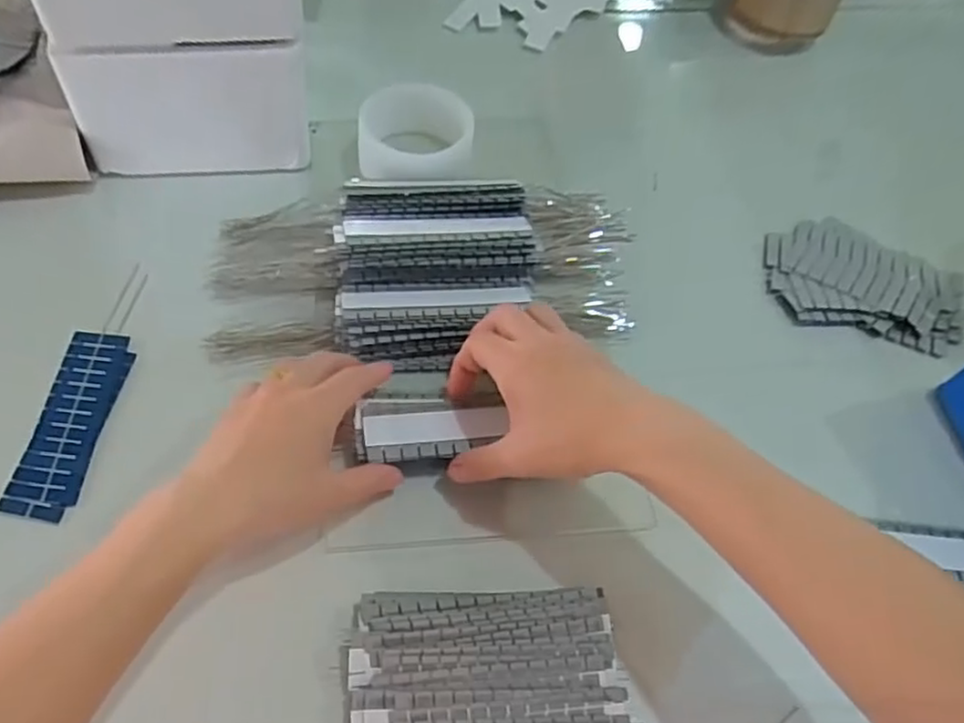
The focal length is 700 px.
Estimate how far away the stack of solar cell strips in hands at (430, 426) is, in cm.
42.8
